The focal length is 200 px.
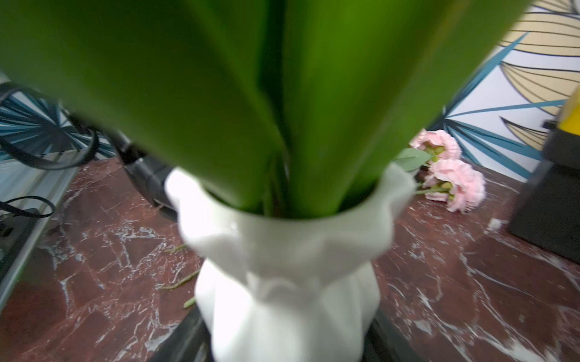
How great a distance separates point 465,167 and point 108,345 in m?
0.453

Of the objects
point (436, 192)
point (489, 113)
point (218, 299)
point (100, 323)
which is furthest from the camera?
point (489, 113)

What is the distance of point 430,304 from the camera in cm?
19.8

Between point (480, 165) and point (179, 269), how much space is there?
1.936ft

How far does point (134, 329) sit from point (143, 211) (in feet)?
0.530

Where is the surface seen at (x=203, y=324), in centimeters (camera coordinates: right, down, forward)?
(-2.6, 4.3, 6.4)

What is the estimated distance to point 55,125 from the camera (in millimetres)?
418

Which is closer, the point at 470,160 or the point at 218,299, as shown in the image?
the point at 218,299

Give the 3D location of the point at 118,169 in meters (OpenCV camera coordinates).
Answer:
(-0.320, -0.015, 0.390)

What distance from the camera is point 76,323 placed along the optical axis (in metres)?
0.185

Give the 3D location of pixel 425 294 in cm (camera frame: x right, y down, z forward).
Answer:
(14.2, 11.0, 20.6)

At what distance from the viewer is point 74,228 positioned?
0.273 meters

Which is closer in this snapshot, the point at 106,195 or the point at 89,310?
the point at 89,310

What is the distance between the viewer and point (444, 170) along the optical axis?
0.305m

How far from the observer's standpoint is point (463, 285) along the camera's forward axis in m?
0.214

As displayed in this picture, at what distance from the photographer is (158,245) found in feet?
0.827

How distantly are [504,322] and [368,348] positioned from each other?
0.227 metres

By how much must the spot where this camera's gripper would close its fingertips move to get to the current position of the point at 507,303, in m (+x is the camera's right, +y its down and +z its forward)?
(0.217, 0.064, 0.104)

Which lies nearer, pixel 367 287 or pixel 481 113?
pixel 367 287

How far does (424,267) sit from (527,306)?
0.087 m

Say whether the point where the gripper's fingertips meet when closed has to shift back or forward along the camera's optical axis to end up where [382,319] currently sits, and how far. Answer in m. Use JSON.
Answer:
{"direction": "back", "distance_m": 0.023}

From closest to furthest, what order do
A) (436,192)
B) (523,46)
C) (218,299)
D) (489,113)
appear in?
(218,299) < (436,192) < (523,46) < (489,113)

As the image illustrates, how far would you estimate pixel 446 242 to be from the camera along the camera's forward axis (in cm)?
25.7

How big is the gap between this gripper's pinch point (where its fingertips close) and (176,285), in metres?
0.171

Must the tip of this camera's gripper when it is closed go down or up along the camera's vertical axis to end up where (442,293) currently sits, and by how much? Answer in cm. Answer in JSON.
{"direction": "down", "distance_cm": 5.9}

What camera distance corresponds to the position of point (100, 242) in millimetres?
255

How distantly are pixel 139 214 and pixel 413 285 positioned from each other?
0.359 meters
